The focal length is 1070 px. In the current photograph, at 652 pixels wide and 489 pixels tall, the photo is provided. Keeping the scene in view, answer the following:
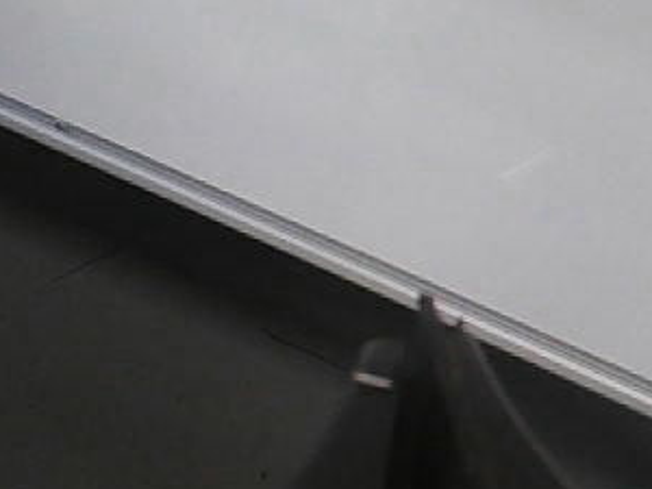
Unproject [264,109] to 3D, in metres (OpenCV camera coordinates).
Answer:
(-0.029, -0.063, 0.498)

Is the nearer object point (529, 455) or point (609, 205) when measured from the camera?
point (529, 455)

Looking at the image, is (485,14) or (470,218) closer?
(485,14)

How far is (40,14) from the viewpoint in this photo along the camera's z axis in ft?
1.713

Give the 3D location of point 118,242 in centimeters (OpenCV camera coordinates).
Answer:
(-24.3, -0.4, 128.8)

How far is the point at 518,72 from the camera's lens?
43.9 centimetres

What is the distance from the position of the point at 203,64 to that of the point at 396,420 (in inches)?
16.58

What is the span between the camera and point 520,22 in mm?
428

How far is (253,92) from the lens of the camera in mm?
496

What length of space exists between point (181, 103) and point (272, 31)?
2.55 inches

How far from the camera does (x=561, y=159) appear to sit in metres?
0.450

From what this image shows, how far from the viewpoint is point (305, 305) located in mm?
1245

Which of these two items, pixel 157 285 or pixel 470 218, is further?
pixel 157 285

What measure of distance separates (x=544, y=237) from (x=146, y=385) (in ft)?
2.649

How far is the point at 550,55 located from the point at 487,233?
0.301ft

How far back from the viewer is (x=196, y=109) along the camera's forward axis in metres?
0.513

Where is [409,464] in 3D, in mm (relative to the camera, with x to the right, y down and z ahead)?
(7, 18, 89)

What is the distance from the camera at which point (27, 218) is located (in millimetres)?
1305

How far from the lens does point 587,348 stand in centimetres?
49.0

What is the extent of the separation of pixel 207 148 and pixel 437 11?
141mm

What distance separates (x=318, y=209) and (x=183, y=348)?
741 mm

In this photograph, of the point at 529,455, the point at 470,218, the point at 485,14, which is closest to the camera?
the point at 529,455

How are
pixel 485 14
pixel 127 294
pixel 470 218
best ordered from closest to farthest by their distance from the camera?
pixel 485 14, pixel 470 218, pixel 127 294
